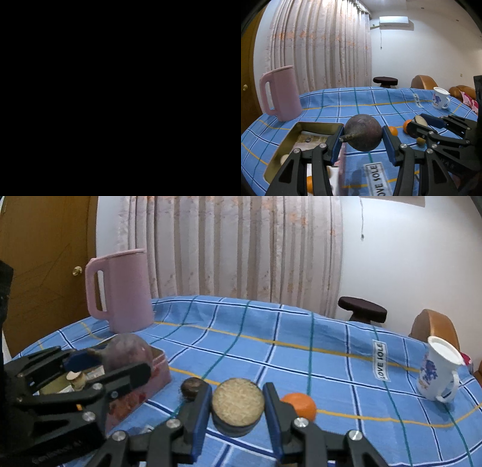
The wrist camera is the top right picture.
A gripper closing on the dark purple round fruit at (361, 128) needs an opening of about 5 cm.
Seen from the camera, the dark purple round fruit at (361, 128) lies at a depth of 10 cm.
Given the checked tablecloth at (355, 102) and the small yellowish fruit at (421, 141), the farther one from the lens is the checked tablecloth.
